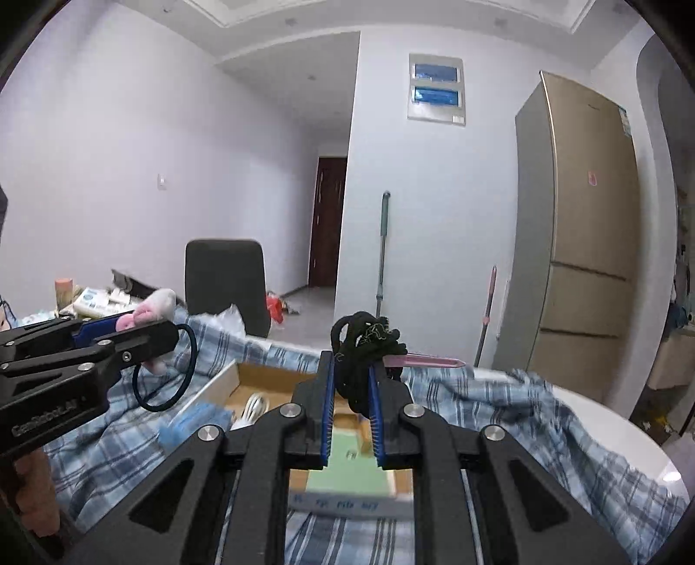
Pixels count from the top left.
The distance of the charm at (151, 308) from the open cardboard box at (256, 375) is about 25.2 centimeters.
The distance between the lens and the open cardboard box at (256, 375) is 34.5 centimeters.
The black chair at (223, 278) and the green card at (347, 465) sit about 99.7 centimeters from each other.
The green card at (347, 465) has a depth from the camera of 20.9 centimeters.
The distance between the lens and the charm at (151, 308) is 11.9 centimeters.
